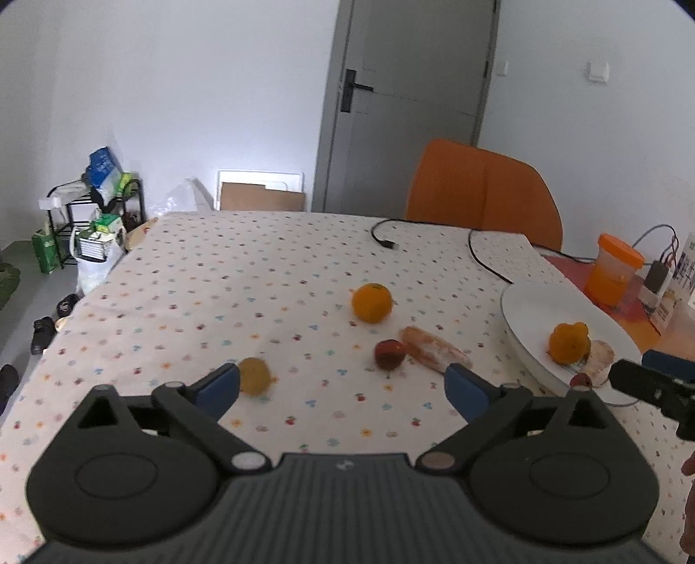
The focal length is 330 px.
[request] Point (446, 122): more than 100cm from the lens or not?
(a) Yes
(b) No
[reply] (a)
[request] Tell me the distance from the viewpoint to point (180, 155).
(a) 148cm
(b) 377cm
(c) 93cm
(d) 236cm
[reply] (a)
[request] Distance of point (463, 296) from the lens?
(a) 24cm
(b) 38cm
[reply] (b)
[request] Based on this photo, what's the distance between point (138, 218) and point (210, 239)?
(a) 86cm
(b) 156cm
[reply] (b)
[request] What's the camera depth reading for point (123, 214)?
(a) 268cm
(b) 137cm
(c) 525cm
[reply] (b)
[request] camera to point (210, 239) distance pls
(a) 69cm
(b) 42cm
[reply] (b)
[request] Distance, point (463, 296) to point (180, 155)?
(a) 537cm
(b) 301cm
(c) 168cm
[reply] (c)
